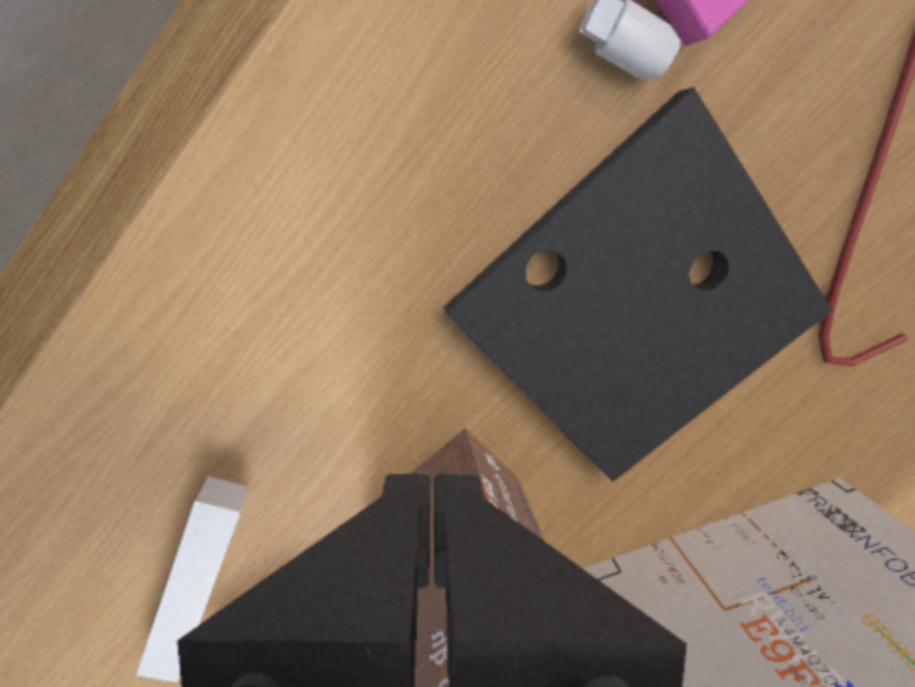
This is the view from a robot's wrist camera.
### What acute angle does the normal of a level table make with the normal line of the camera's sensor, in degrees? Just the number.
23

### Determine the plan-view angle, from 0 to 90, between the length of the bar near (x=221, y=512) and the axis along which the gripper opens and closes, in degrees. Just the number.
67

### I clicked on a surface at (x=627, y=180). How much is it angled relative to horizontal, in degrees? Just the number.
0

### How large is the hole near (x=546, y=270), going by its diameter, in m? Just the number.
0.017

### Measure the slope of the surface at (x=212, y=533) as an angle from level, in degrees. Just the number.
0

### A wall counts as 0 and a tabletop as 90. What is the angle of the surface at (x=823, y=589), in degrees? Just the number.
0

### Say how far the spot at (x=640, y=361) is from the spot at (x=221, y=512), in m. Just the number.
0.192

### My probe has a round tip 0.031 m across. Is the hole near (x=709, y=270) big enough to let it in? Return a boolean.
false

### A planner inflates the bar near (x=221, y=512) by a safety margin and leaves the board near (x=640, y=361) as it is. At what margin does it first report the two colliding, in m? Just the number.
0.123

